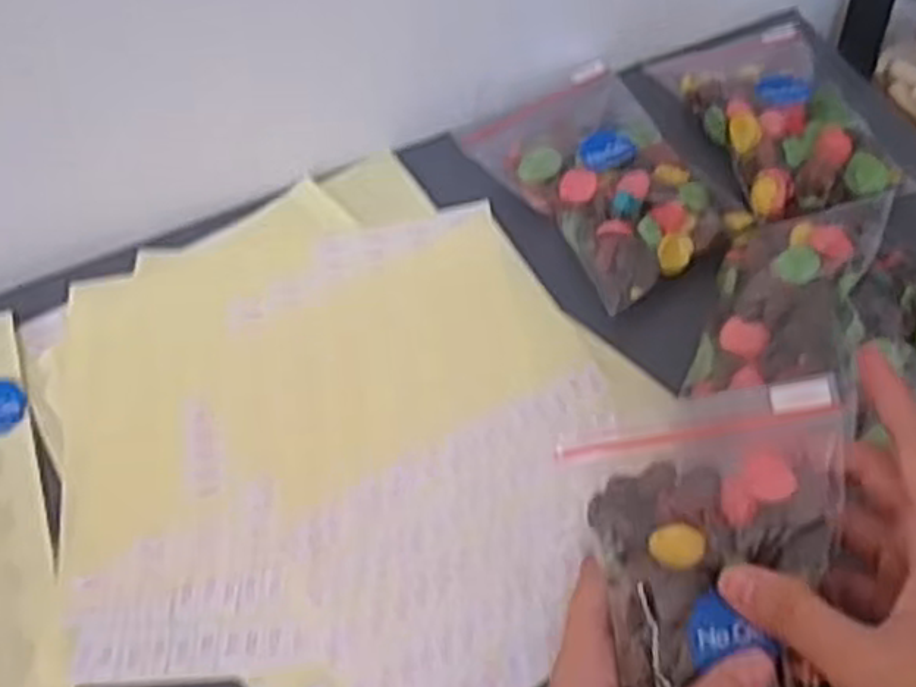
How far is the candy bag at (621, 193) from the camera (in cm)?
52.3
